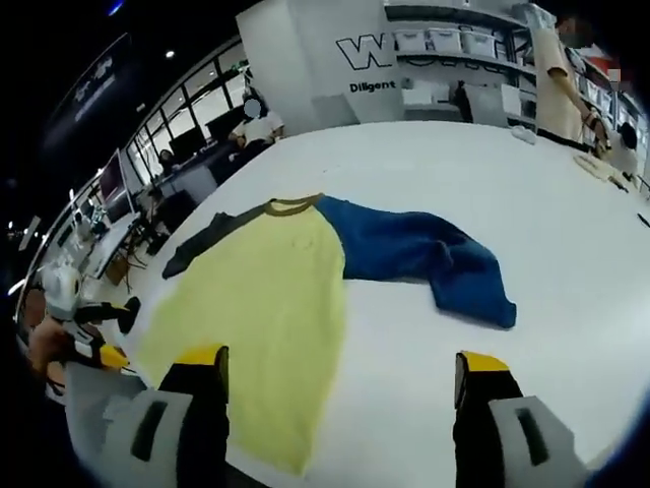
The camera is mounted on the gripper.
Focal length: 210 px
Find the depth of the spot at pixel x=472, y=94. Measure in centimetres. Number only. 101.8
Which is the closer of the two, the spot at pixel x=233, y=92 or the spot at pixel x=364, y=413? spot at pixel x=364, y=413
Answer this for the image: the spot at pixel x=157, y=287 closer to the camera than the spot at pixel x=340, y=352? No
Tell me if the spot at pixel x=214, y=262 is farther away than the spot at pixel x=447, y=252. Yes
Tell me how far it is between the spot at pixel x=447, y=252 and the spot at pixel x=233, y=92. Measure in centimetres. Number only. 397.9
What's the spatial distance between the spot at pixel x=157, y=287 and the spot at pixel x=214, y=262 in centimetres? Number only. 19.4
